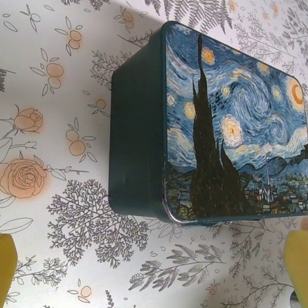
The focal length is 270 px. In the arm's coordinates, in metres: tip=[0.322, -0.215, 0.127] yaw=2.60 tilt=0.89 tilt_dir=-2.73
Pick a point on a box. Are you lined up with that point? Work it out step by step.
Box: at (232, 125)
Going straight down, the gripper lands at: (53, 229)
Error right in the picture: about 0.098 m
Error up in the picture: about 0.070 m
Picture right, in the arm's axes = (cos(yaw), sin(yaw)) = (cos(2.60), sin(2.60)) = (-0.857, 0.516)
Picture up, in the arm's axes = (-sin(yaw), cos(yaw)) = (-0.516, -0.857)
Move = error right * picture right + error up * picture up = 0.098 * (-0.857, 0.516) + 0.070 * (-0.516, -0.857) = (-0.120, -0.009) m
Goal = tip + move = (0.322, -0.215) + (-0.120, -0.009) = (0.202, -0.224) m
Distance to move = sqrt((-0.120)^2 + (-0.009)^2) = 0.120 m
Lined up (within 0.02 m)? 0.120 >= 0.02, so no
